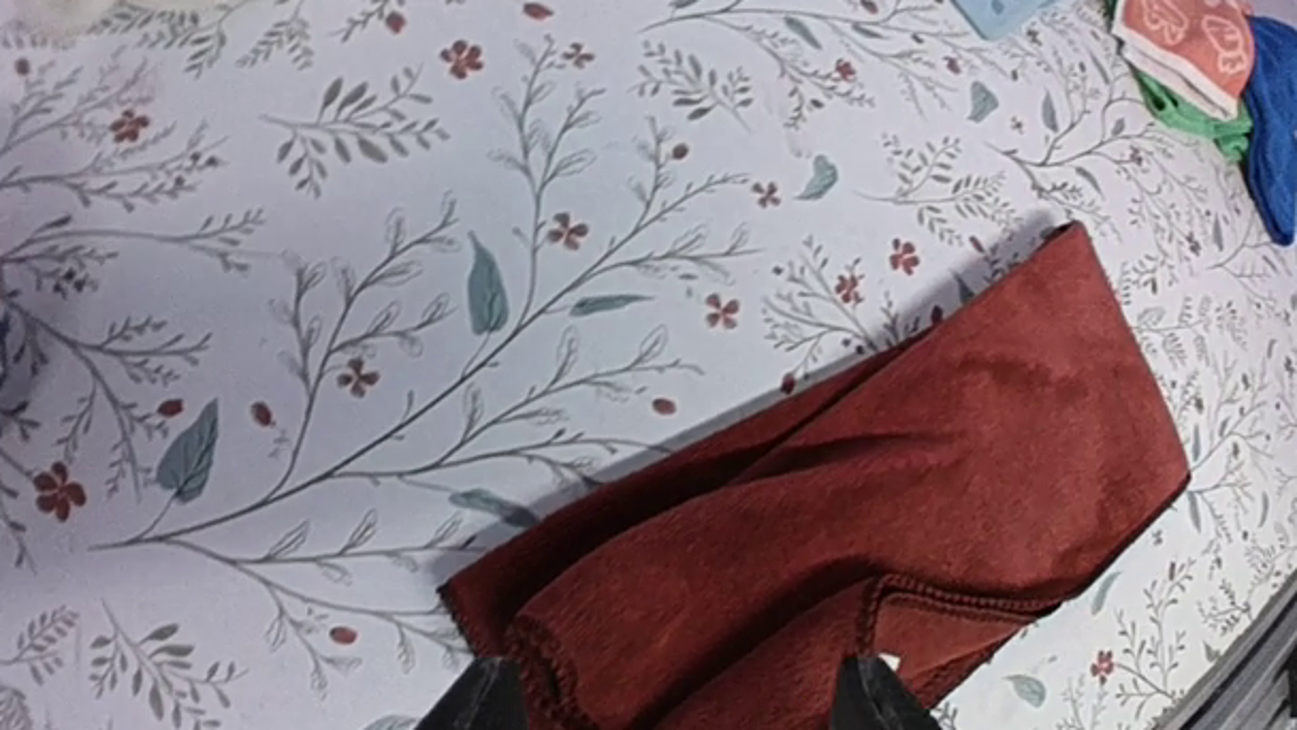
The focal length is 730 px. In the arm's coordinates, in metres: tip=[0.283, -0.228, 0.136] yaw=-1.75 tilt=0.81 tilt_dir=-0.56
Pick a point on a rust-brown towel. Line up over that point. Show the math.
Rust-brown towel: pixel (918, 504)
Where the gripper would land: (543, 616)
Gap right in the picture ≈ 0.138 m
Gap up in the picture ≈ 0.032 m
Picture right, in the arm's axes = (cos(yaw), sin(yaw)) = (cos(-1.75), sin(-1.75)) = (-0.178, -0.984)
Picture up, in the arm's axes = (-sin(yaw), cos(yaw)) = (0.984, -0.178)
Move = gap right × picture right + gap up × picture up = 0.138 × (-0.178, -0.984) + 0.032 × (0.984, -0.178) = (0.007, -0.141) m
New position = tip + move = (0.283, -0.228) + (0.007, -0.141) = (0.290, -0.369) m
Distance to move = √(0.007² + (-0.141)²) = 0.141 m
Already lined up (within 0.02 m)? 0.141 ≥ 0.02, so no
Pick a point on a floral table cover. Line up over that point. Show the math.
Floral table cover: pixel (604, 135)
Where the gripper would land: (543, 616)
Gap right in the picture ≈ 0.022 m
Gap up in the picture ≈ 0.167 m
Picture right, in the arm's axes = (cos(yaw), sin(yaw)) = (cos(-1.75), sin(-1.75)) = (-0.178, -0.984)
Picture up, in the arm's axes = (-sin(yaw), cos(yaw)) = (0.984, -0.178)
Move = gap right × picture right + gap up × picture up = 0.022 × (-0.178, -0.984) + 0.167 × (0.984, -0.178) = (0.160, -0.051) m
New position = tip + move = (0.283, -0.228) + (0.160, -0.051) = (0.443, -0.279) m
Distance to move = √(0.160² + (-0.051)²) = 0.168 m
Already lined up (within 0.02 m)? 0.168 ≥ 0.02, so no
